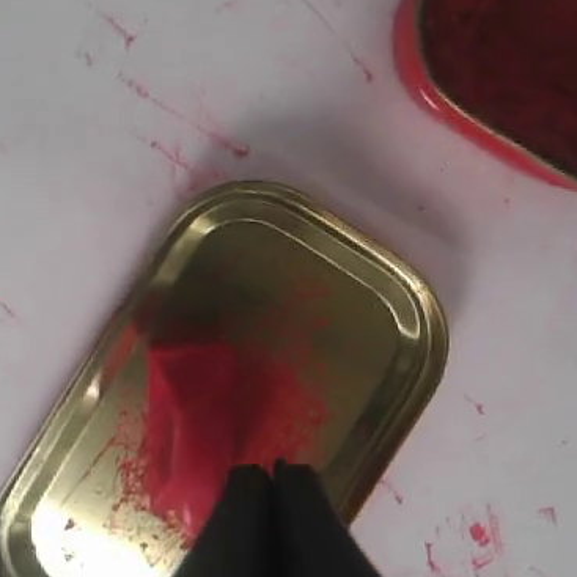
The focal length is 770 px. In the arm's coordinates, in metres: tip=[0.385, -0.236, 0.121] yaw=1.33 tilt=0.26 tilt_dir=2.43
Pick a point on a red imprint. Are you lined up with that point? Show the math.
Red imprint: pixel (368, 74)
Going straight down, the gripper lands at: (228, 393)
Gap right in the picture ≈ 0.037 m
Gap up in the picture ≈ 0.084 m
Picture right, in the arm's axes = (cos(yaw), sin(yaw)) = (cos(1.33), sin(1.33)) = (0.238, 0.971)
Picture up, in the arm's axes = (-sin(yaw), cos(yaw)) = (-0.971, 0.238)
Move = gap right * picture right + gap up * picture up = 0.037 * (0.238, 0.971) + 0.084 * (-0.971, 0.238) = (-0.073, 0.056) m
New position = tip + move = (0.385, -0.236) + (-0.073, 0.056) = (0.312, -0.180) m
Distance to move = sqrt((-0.073)^2 + 0.056^2) = 0.092 m
Lined up (within 0.02 m)? 0.092 >= 0.02, so no
